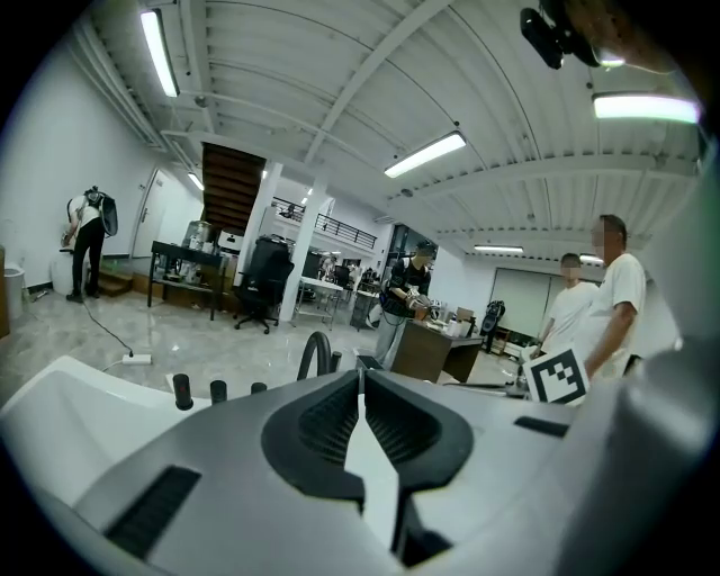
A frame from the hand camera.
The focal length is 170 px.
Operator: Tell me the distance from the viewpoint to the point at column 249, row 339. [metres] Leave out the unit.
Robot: 1.82
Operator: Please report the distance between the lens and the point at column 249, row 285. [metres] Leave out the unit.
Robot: 2.69
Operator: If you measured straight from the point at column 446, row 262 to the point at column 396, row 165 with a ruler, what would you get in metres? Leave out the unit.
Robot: 4.30
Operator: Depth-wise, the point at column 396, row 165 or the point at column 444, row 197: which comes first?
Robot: point at column 396, row 165
